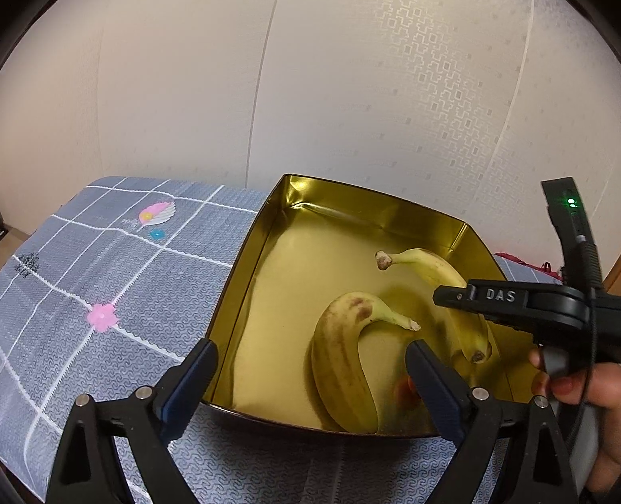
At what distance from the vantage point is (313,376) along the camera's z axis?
0.16 metres

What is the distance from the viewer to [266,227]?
255mm

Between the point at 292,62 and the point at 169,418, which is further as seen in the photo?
the point at 292,62

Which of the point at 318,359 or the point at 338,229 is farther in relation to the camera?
the point at 338,229

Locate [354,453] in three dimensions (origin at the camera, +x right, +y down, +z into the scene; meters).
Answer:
(0.029, 0.129, 0.119)

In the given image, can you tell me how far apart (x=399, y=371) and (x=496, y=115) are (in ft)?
1.34

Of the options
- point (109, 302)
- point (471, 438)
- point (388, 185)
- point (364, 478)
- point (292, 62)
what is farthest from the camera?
point (388, 185)

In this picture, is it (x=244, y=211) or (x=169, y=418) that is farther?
(x=244, y=211)

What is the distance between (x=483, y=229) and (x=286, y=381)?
0.45 m

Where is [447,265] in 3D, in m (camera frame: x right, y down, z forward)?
(0.128, 0.011, 0.206)

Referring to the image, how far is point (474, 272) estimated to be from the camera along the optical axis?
0.922ft

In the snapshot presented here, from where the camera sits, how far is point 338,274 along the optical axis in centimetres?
25.0

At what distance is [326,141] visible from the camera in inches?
14.01

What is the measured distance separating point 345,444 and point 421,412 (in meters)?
0.07

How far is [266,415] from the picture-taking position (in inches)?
5.22

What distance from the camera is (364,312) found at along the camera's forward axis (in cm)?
19.1

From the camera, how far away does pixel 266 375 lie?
0.16 meters

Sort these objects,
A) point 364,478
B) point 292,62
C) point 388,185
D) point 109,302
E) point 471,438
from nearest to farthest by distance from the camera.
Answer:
point 471,438, point 364,478, point 109,302, point 292,62, point 388,185

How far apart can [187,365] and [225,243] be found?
0.19 metres

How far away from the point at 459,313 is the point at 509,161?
33.5cm

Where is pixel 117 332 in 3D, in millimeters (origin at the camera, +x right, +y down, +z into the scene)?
(-156, 62, 146)

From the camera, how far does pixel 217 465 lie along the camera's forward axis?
9.7cm

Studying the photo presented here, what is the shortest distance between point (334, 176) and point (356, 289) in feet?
0.72
